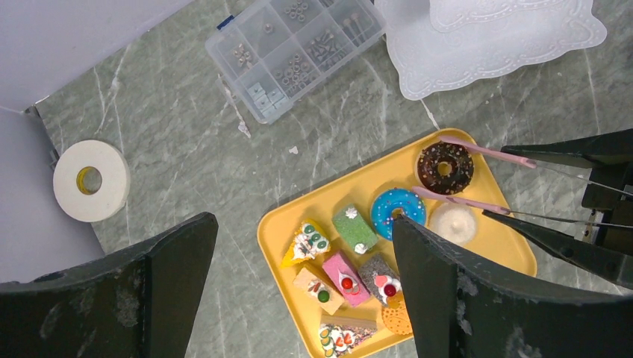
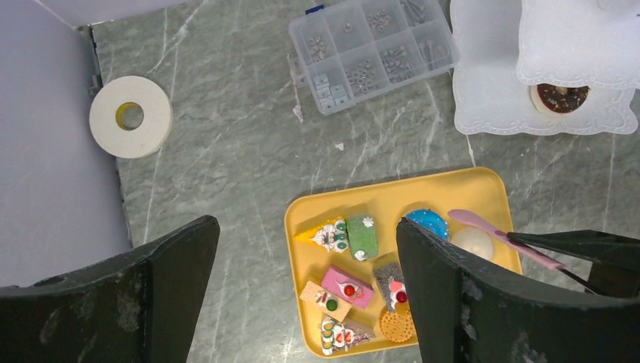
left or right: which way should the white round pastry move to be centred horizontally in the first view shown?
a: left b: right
a
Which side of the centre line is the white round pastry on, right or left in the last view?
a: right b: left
a
